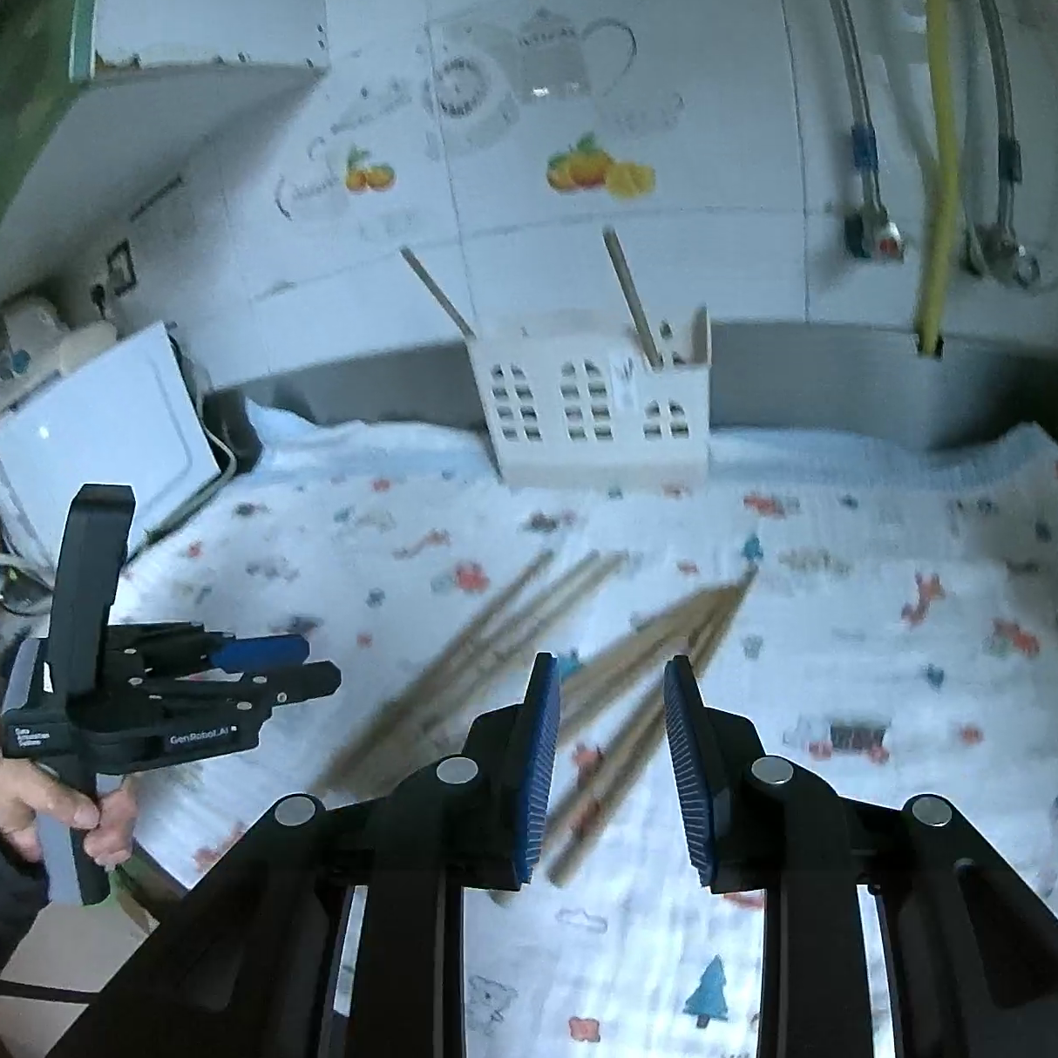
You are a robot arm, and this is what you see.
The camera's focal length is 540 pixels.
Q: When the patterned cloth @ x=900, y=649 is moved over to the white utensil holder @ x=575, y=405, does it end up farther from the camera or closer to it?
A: farther
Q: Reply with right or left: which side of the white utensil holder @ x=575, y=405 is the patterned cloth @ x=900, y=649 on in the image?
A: right
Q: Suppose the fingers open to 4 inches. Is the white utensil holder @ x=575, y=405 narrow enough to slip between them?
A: Nope
